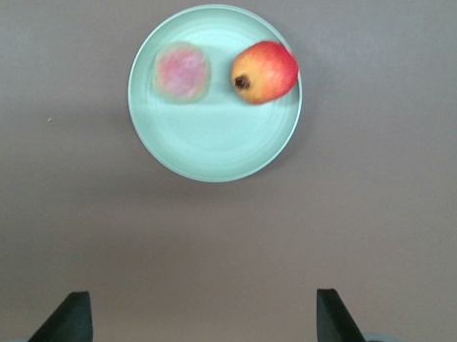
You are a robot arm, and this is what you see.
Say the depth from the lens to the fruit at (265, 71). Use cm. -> Roughly 43.5 centimeters
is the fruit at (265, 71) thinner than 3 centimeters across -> No
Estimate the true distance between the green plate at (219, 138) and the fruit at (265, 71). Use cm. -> Roughly 12.7 centimeters
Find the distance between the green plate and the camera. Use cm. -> Roughly 52.4 centimeters
